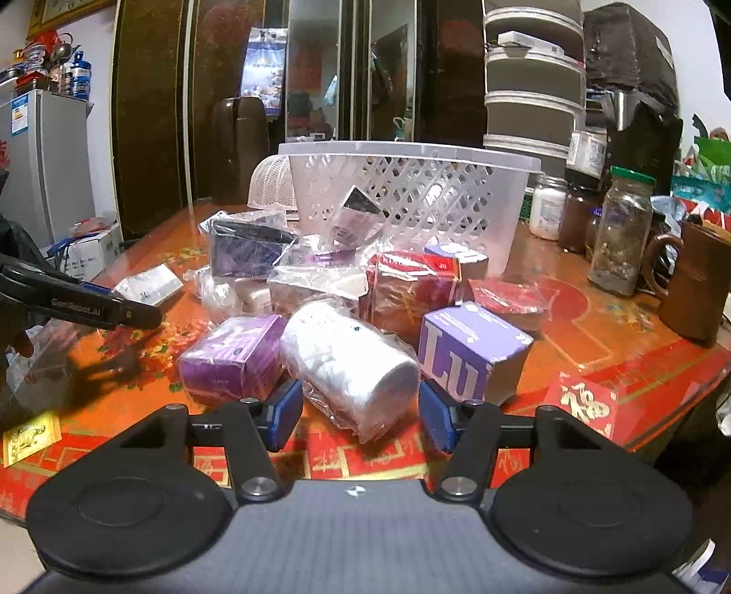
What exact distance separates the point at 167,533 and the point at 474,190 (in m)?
0.323

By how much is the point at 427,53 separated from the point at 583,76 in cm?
87.8

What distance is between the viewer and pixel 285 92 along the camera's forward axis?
1015 mm

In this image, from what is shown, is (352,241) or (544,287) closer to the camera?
(352,241)

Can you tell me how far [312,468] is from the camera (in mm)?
143

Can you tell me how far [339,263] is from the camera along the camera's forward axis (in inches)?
11.16

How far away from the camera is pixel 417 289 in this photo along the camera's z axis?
7.62 inches

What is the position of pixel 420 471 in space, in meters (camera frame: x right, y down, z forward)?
(0.026, 0.077, 0.142)

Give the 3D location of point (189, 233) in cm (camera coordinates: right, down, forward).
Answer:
(-29.6, -12.3, 51.6)

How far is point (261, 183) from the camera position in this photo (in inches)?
21.91

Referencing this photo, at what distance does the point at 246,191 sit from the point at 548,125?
26.57 inches

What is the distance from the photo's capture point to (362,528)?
0.152ft

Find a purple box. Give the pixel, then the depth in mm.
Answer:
[233, 357], 150 mm

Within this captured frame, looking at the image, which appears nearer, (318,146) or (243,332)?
(243,332)

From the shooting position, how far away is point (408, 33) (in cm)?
108.5

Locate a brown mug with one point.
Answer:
[696, 278]

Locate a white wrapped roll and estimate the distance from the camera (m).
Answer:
[346,365], 0.133 m

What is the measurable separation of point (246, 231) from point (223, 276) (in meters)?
0.035

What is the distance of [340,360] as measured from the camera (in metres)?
0.136

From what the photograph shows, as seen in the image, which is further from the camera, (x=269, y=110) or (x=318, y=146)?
(x=269, y=110)
